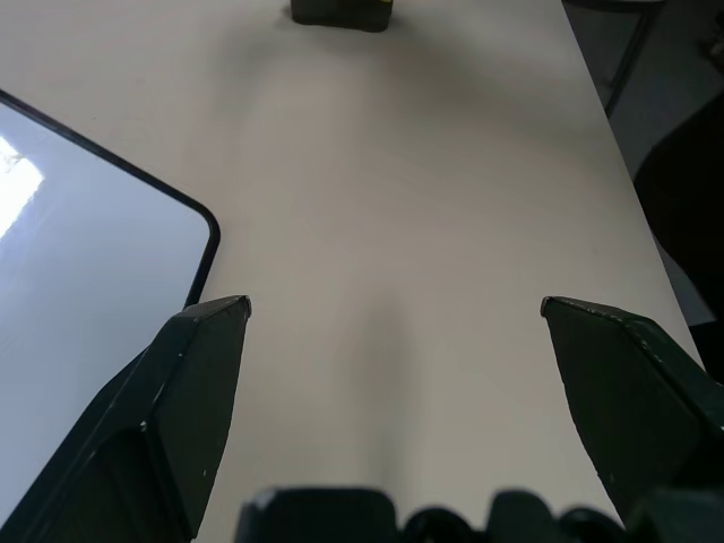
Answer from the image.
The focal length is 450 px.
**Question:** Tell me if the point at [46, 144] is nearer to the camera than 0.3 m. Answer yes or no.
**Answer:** yes

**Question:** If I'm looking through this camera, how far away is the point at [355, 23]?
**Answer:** About 29.6 cm from the camera.

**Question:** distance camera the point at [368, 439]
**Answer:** Maybe 15.6 cm.

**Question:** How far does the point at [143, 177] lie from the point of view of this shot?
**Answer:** It's about 18.5 cm away.

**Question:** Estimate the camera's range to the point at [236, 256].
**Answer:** 19.5 cm or so.

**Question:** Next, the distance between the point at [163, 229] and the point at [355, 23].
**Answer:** Somewhere around 20.8 cm.

